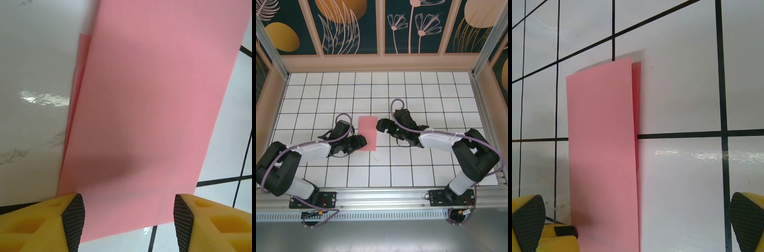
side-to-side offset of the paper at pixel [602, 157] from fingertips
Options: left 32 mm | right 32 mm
left 32 mm

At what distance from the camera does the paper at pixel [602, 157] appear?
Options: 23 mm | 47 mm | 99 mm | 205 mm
205 mm

